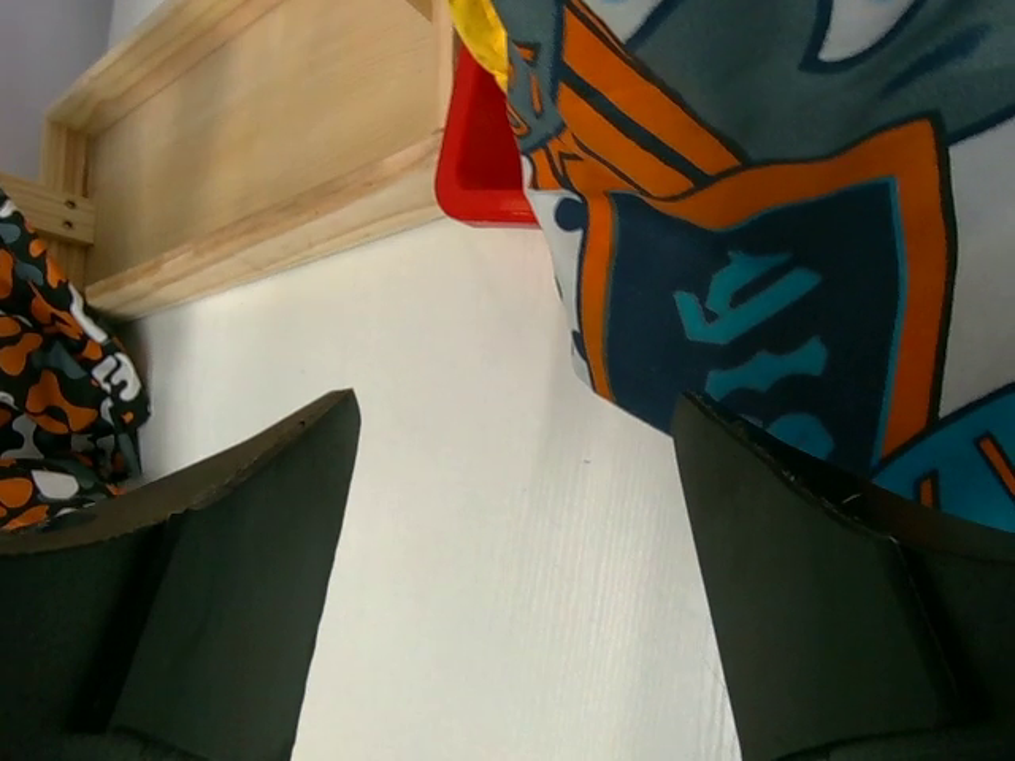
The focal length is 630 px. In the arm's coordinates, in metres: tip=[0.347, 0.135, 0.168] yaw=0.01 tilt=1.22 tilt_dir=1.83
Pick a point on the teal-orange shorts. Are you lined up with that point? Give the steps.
Teal-orange shorts: pixel (762, 238)
Spot straight below the gripper: (716, 481)
Error right in the image ≈ 0.057 m
Error up in the image ≈ 0.044 m
Image right, in the arm's axes = (cos(yaw), sin(yaw)) = (cos(0.01), sin(0.01)) = (1.000, 0.010)
Image up, in the arm's axes = (-sin(yaw), cos(yaw)) = (-0.010, 1.000)
Move = error right * image right + error up * image up = 0.057 * (1.000, 0.010) + 0.044 * (-0.010, 1.000) = (0.057, 0.045) m
New position = tip + move = (0.347, 0.135) + (0.057, 0.045) = (0.404, 0.180) m
Distance to move = sqrt(0.057^2 + 0.045^2) = 0.073 m
Lined up (within 0.02 m)? 0.073 >= 0.02, so no
